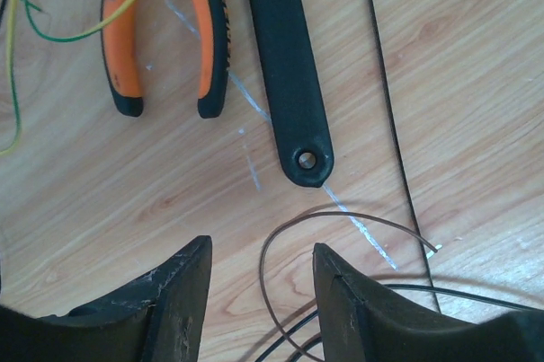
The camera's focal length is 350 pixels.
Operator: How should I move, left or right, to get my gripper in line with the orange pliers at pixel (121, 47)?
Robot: Left.
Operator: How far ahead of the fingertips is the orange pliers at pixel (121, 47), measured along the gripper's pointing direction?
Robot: 6.8 cm.
